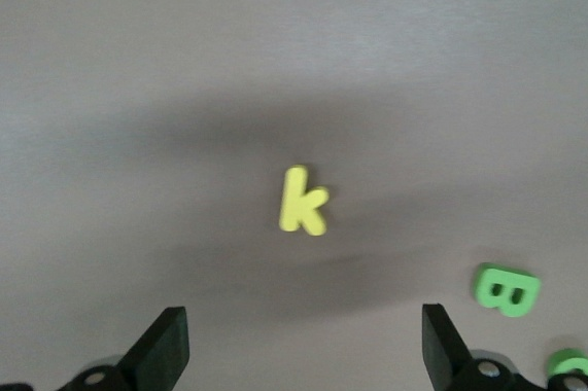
how far sideways is the small green letter @ (509, 290) from the tool tip
Give it in inches. Roughly is fine.
Right by 4in.

